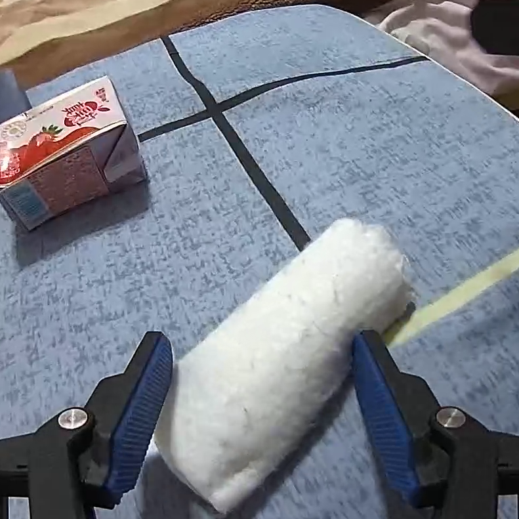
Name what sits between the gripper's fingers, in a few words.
a white fluffy roll
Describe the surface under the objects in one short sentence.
It is a mottled blue surface marked with black strips and a pale yellow strip.
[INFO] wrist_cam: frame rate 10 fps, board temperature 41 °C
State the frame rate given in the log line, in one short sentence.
The frame rate is 10 fps.
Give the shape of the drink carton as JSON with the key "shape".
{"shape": "rectangular box"}
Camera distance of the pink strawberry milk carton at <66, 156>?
About 6.3 in.
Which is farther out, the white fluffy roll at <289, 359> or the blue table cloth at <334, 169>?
The blue table cloth lies farther out.
